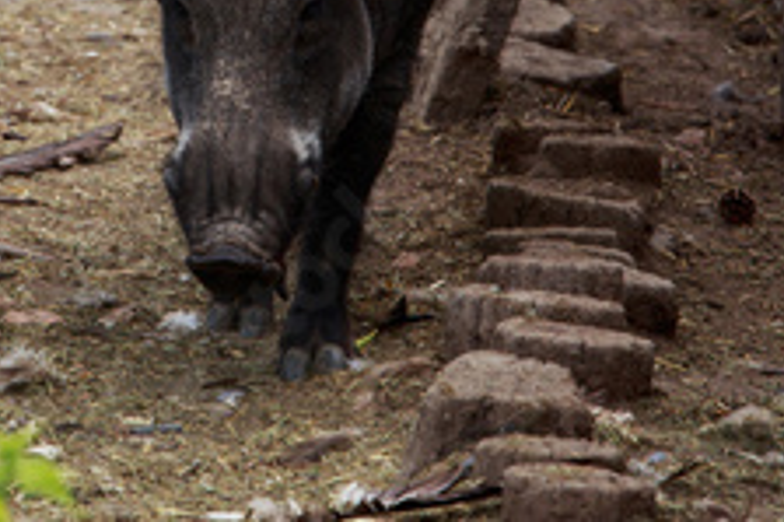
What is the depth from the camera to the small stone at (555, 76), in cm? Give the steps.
Edges: (501, 53), (623, 88)
Actual size across the view: about 40.4 cm
Size in the image = sqrt((623 - 501)^2 + (88 - 53)^2) = 127 px
Focal length: about 4160 px
Depth = focal length * actual size / size in the image = 4160 * 40.4 / 127 = 1323.3 cm
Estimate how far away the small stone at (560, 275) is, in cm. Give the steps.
Edges: (481, 265), (624, 282)
Actual size across the view: about 32.9 cm
Size in the image = sqrt((624 - 481)^2 + (282 - 265)^2) = 144 px
Depth = focal length * actual size / size in the image = 4160 * 32.9 / 144 = 950.4 cm
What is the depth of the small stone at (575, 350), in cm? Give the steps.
Edges: (490, 346), (654, 373)
Actual size across the view: about 35.0 cm
Size in the image = sqrt((654 - 490)^2 + (373 - 346)^2) = 166 px
Depth = focal length * actual size / size in the image = 4160 * 35.0 / 166 = 877.1 cm
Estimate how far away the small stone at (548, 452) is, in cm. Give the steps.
Edges: (474, 471), (624, 453)
Actual size across the view: about 28.1 cm
Size in the image = sqrt((624 - 474)^2 + (471 - 453)^2) = 151 px
Depth = focal length * actual size / size in the image = 4160 * 28.1 / 151 = 774.1 cm
